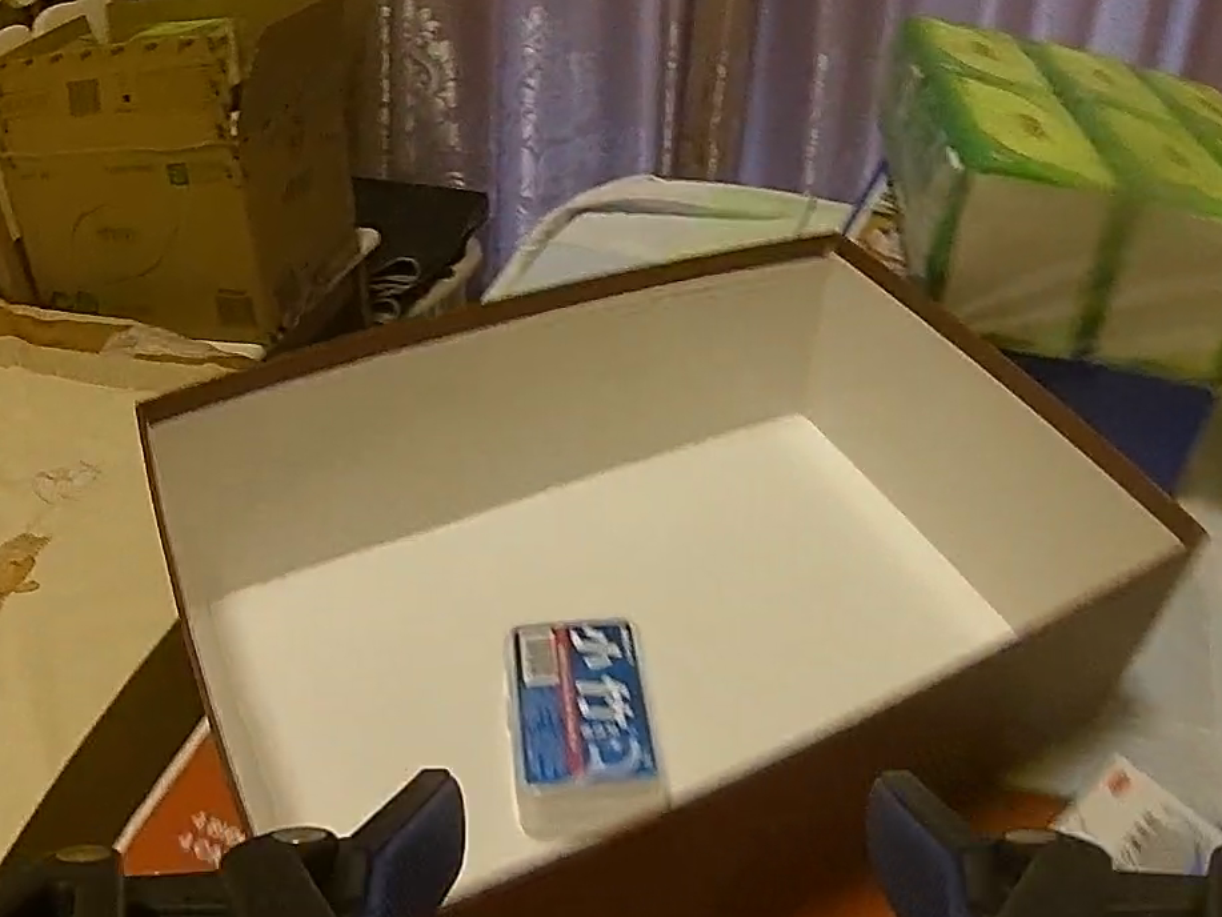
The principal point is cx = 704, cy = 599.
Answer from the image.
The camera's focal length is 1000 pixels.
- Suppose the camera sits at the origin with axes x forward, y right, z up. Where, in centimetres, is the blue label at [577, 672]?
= [38.5, -3.6, -4.7]
